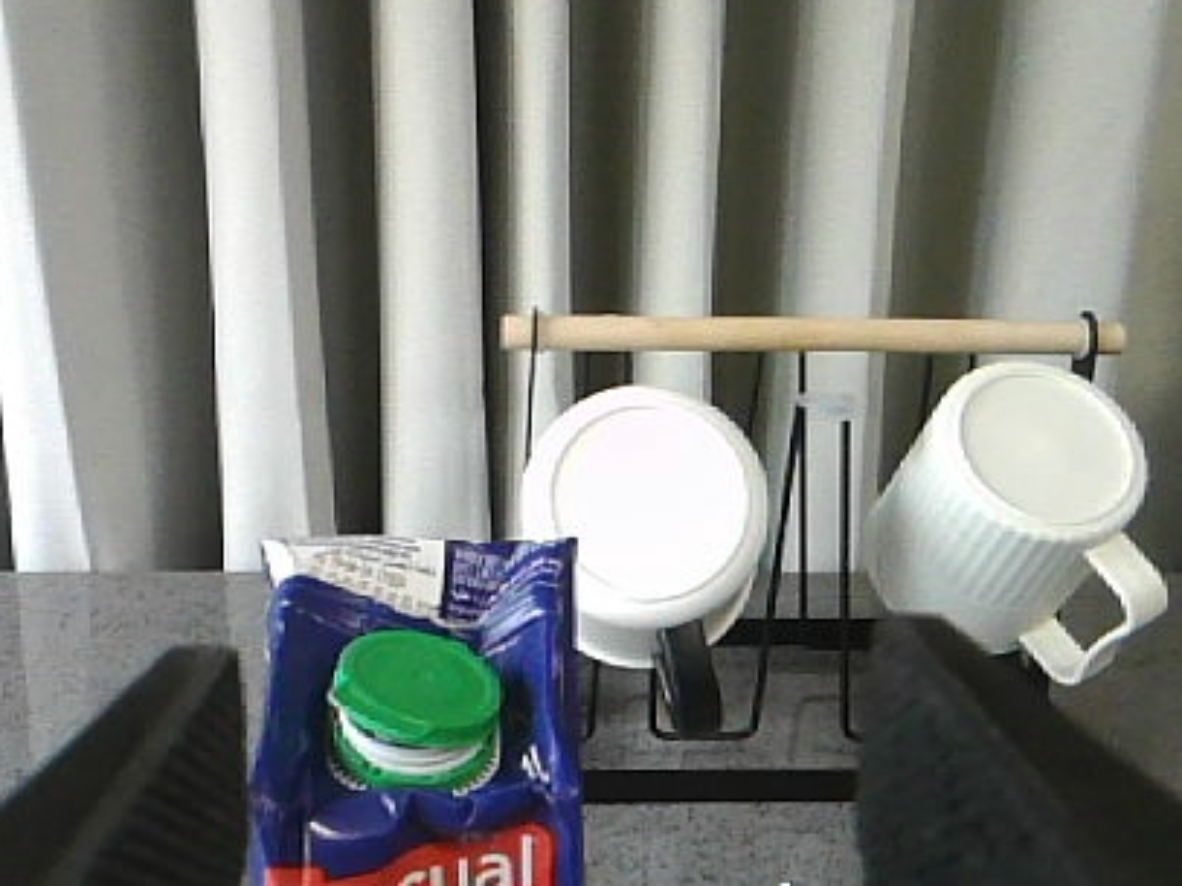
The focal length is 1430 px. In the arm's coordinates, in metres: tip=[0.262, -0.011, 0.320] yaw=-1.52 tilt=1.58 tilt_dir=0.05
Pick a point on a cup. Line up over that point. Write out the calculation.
Cup: pixel (1015, 492)
Where the gripper would land: below the picture
Error right in the picture ≈ 0.158 m
Error up in the picture ≈ 0.348 m
Picture right, in the arm's axes = (cos(yaw), sin(yaw)) = (cos(-1.52), sin(-1.52)) = (0.051, -0.999)
Picture up, in the arm's axes = (-sin(yaw), cos(yaw)) = (0.999, 0.051)
Move = error right · picture right + error up · picture up = 0.158 · (0.051, -0.999) + 0.348 · (0.999, 0.051) = (0.356, -0.140) m
Goal = tip + move = (0.262, -0.011) + (0.356, -0.140) = (0.618, -0.151) m
Length of the move = √(0.356² + (-0.140)²) = 0.383 m
Lined up before the move (within 0.02 m)? 0.383 ≥ 0.02, so no
